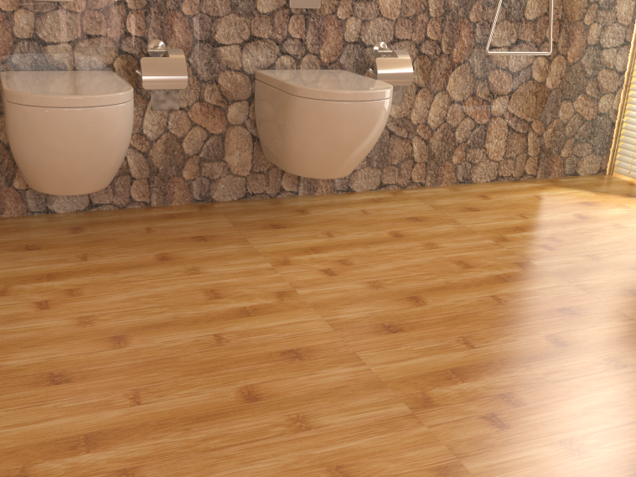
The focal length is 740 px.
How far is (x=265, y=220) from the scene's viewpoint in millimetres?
2709

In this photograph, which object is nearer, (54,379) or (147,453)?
(147,453)

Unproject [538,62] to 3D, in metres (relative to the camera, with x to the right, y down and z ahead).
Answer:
(0.95, -0.76, 3.24)

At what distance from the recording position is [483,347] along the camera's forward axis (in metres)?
1.87

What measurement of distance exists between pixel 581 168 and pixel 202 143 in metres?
1.85

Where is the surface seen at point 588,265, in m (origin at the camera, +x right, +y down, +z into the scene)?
(0.89, 0.09, 2.47)

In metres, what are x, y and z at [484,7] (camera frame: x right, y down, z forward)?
(0.68, -0.94, 3.04)

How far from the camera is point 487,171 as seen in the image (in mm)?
3327

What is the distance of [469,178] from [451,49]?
1.92ft

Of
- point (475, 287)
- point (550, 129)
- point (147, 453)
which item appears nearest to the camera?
point (147, 453)

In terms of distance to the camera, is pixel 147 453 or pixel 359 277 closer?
pixel 147 453

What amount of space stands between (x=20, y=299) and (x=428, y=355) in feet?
3.55

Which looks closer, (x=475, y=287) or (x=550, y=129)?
(x=475, y=287)

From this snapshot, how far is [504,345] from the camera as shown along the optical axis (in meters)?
1.89

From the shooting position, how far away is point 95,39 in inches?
97.2

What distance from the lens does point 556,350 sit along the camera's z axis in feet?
6.17

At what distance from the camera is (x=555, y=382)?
1.73m

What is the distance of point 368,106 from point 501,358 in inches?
37.9

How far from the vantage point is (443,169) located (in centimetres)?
323

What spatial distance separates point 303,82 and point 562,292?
106cm

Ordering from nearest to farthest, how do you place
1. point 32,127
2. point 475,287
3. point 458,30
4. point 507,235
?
1. point 32,127
2. point 475,287
3. point 507,235
4. point 458,30

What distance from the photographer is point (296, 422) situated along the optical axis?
4.96ft

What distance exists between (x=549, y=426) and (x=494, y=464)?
0.20m
